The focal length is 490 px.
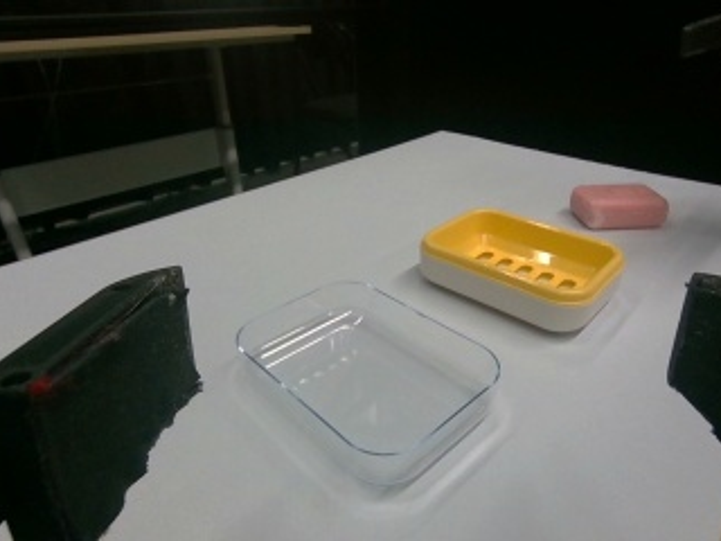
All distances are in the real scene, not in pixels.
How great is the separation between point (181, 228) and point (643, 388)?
40.7 centimetres

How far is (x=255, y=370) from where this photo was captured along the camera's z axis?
0.920 ft

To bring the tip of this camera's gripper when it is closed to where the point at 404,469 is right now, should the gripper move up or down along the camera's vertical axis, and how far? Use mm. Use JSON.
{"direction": "down", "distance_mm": 81}

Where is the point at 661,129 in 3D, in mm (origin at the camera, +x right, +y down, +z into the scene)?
(510, -239, 798)

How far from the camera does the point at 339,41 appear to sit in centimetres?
233.5

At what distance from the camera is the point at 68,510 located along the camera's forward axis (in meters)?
0.06

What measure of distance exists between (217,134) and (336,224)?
1.47 m

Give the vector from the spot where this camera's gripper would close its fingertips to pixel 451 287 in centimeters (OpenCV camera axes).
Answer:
(5.0, 0.4, 23.4)

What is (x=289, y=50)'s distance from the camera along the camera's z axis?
2.23 m

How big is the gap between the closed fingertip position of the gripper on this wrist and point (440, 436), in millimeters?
128

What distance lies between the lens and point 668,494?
0.21 m

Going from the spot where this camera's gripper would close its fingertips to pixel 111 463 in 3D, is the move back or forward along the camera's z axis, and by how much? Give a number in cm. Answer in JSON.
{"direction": "back", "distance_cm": 4.1}

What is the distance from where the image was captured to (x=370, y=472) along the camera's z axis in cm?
21.5

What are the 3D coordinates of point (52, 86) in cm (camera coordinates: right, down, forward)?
(-107.4, -64.4, 175.8)

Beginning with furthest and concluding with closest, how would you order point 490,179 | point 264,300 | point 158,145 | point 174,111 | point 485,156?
point 174,111 → point 158,145 → point 485,156 → point 490,179 → point 264,300

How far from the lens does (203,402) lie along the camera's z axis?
0.897 feet

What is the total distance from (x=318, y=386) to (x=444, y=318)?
4.11 inches

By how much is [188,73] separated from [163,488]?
2.07 m

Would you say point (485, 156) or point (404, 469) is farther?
point (485, 156)

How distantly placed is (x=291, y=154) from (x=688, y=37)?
2.17 meters

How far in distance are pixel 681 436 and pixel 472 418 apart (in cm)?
10.8

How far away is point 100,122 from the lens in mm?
1885

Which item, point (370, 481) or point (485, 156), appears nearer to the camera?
point (370, 481)

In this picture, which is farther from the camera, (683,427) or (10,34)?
(10,34)

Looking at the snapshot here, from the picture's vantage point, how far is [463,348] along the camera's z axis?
0.916 ft

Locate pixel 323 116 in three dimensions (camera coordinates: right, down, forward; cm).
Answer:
(-13.8, -58.4, 185.9)

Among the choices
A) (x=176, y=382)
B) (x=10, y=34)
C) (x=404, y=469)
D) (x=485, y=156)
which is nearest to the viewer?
(x=176, y=382)
